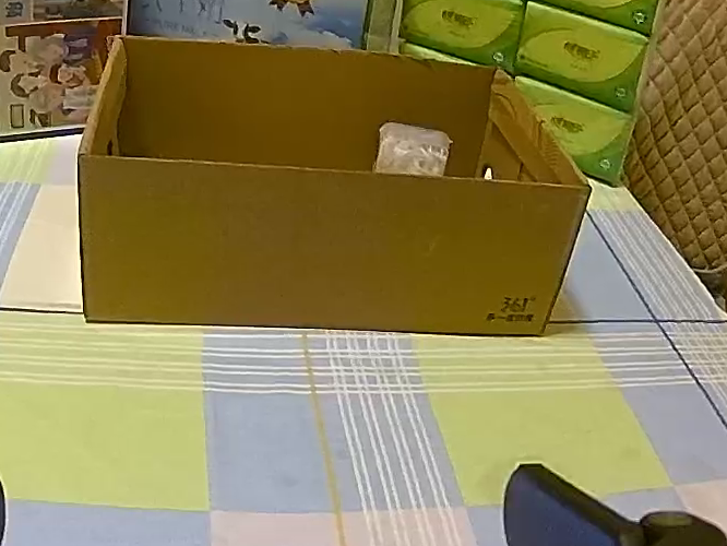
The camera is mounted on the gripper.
Operator: If the green tissue pack were shoved to the left across the picture, would it head toward the middle or the edge?
Robot: the middle
Operator: Looking at this photo directly, which side of the picture is the green tissue pack on, left or right?
Robot: right
